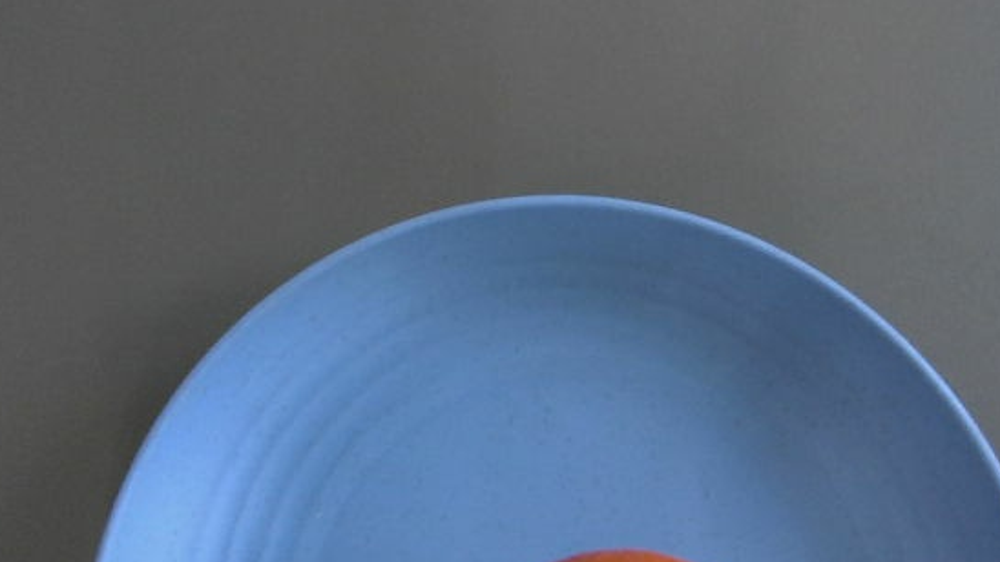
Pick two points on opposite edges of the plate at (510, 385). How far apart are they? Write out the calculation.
Actual span ≈ 19.3 cm
Opposite edges: (152, 430), (977, 430)
Span in the image = 977 − 152 = 825 px
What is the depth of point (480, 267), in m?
0.22
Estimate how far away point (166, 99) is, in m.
0.25
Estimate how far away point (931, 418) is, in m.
0.20
